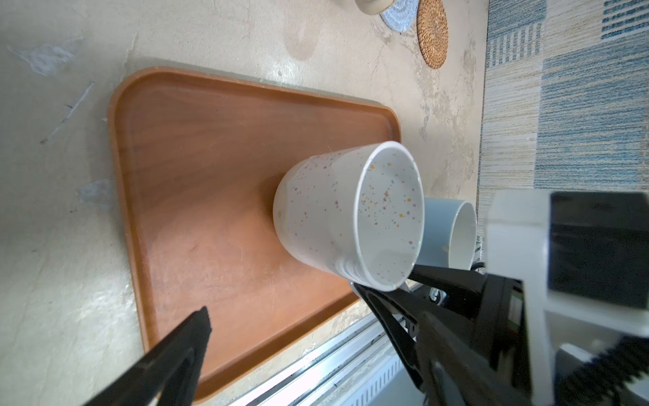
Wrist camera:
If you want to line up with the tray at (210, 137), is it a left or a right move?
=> left
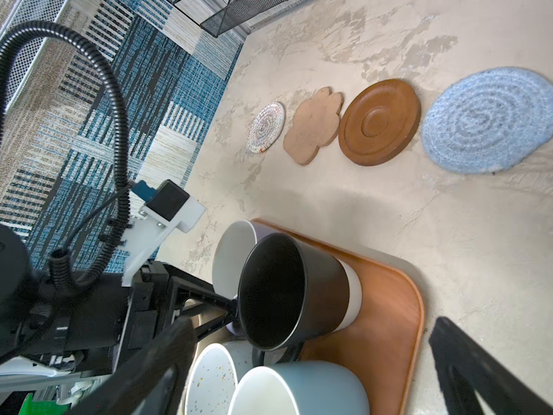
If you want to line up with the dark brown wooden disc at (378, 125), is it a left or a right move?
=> right
